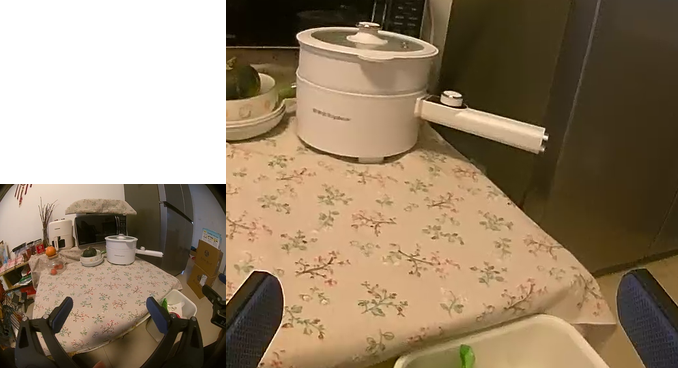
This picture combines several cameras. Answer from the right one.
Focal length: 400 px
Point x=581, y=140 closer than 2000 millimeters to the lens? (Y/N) Y
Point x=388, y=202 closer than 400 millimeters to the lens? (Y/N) N
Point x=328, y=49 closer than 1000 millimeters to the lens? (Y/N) Y
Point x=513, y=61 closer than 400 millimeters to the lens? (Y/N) N
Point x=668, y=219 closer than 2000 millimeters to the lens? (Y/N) Y
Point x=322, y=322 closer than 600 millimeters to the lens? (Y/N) Y
